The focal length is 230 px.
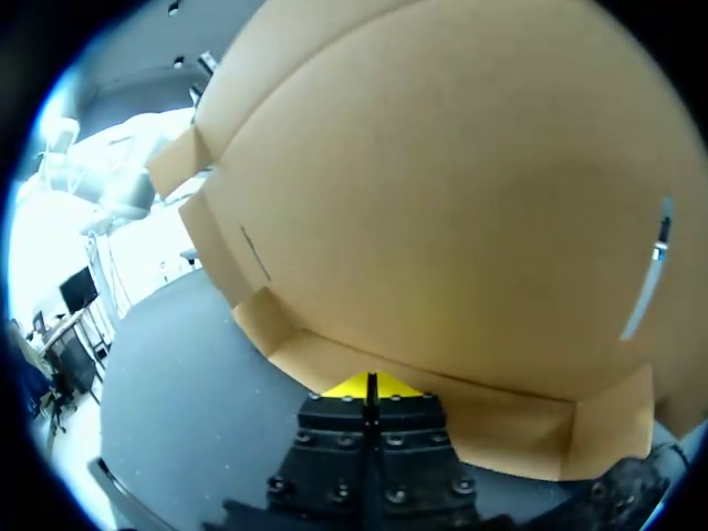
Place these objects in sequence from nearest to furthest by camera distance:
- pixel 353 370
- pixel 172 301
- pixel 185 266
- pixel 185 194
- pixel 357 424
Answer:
pixel 357 424
pixel 353 370
pixel 172 301
pixel 185 194
pixel 185 266

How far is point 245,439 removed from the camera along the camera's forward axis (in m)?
0.09

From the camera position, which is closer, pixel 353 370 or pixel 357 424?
pixel 357 424

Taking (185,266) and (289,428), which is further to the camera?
(185,266)

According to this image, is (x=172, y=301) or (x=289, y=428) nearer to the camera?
(x=289, y=428)

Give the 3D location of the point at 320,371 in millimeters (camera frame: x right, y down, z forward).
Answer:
(-31, 54, 134)

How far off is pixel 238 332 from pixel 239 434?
12.0 centimetres

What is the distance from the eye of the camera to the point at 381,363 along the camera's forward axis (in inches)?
5.33

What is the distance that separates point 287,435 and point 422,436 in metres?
0.07

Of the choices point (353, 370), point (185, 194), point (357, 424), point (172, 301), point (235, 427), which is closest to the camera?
point (357, 424)

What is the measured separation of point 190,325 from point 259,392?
0.17 metres

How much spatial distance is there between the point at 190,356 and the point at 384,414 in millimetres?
189

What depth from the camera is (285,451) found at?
8.2cm

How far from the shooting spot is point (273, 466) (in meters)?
0.07

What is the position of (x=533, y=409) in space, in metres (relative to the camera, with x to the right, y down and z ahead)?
(0.073, 0.056, 0.073)

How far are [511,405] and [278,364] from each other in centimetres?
14.1

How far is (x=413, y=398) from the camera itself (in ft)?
0.26

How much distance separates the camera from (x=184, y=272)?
6.130ft

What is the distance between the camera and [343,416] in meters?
0.07

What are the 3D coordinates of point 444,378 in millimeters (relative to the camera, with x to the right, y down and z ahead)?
(40, 52, 114)

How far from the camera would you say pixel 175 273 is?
1.82 metres

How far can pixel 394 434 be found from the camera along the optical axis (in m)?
0.06

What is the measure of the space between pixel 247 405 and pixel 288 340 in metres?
0.07
